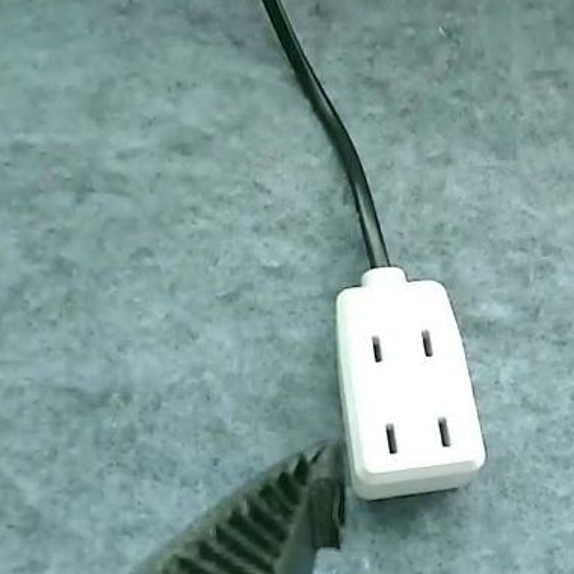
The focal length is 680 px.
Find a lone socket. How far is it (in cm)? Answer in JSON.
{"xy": [405, 390], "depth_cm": 15.6}
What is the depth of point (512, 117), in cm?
21.9
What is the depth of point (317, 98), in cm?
21.5
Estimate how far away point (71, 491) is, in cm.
16.1
